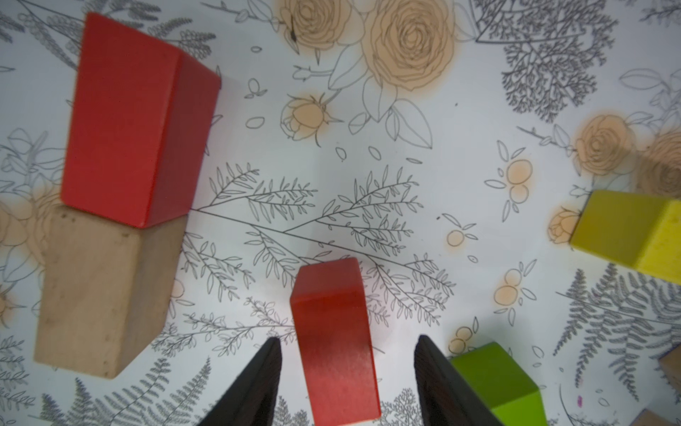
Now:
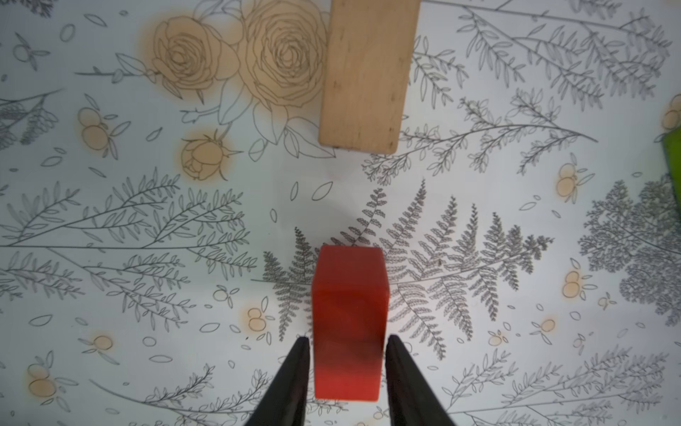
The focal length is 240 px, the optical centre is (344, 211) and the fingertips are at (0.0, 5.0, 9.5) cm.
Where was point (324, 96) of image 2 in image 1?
[38, 327]
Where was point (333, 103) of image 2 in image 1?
[46, 334]
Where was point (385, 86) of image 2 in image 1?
[99, 329]
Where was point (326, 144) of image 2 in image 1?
[41, 364]
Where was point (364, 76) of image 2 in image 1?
[77, 318]
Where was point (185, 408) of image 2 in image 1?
out of view
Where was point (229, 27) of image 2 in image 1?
[19, 205]
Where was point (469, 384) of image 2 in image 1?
out of view
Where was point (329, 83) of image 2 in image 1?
[42, 319]
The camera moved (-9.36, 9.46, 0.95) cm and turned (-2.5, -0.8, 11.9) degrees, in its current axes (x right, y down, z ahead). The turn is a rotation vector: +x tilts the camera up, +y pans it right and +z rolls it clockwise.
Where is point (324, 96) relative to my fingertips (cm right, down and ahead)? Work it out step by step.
In image 1: (38, 327)
Lens distortion: small
Corrected for the turn = (38, 327) rotated by (2.5, 0.8, -11.9) degrees = (82, 370)
Shift in y = 370 - 96 = 274 px
Pixels from centre = 370 - 211 = 159 px
Depth = (focal length * move down - pixels from centre * move ahead) / shift = (240 * 9.46 - 159 * 0.95) / 274 = (2270.4 - 151.05) / 274 = 2119.35 / 274 = 7.7 cm
Right of the camera ≈ -0.6 cm
Down from the camera ≈ -3.5 cm
Offset = (right, down, depth) - fingertips = (-0.6, -3.5, 7.7) - (0.0, 5.0, 9.5) = (-0.6, -8.5, -1.8) cm
If I closed now, would that point be between the fingertips? no
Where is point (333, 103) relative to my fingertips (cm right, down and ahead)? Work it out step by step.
In image 1: (46, 334)
Lens distortion: small
Corrected for the turn = (46, 334) rotated by (2.5, 0.8, -11.9) degrees = (91, 375)
Shift in y = 375 - 103 = 272 px
Pixels from centre = 375 - 211 = 164 px
Depth = (focal length * move down - pixels from centre * move ahead) / shift = (240 * 9.46 - 164 * 0.95) / 272 = (2270.4 - 155.8) / 272 = 2114.6 / 272 = 7.8 cm
Right of the camera ≈ -0.4 cm
Down from the camera ≈ -3.3 cm
Offset = (right, down, depth) - fingertips = (-0.4, -3.3, 7.8) - (0.0, 5.0, 9.5) = (-0.4, -8.3, -1.7) cm
If I closed now, would that point be between the fingertips? no
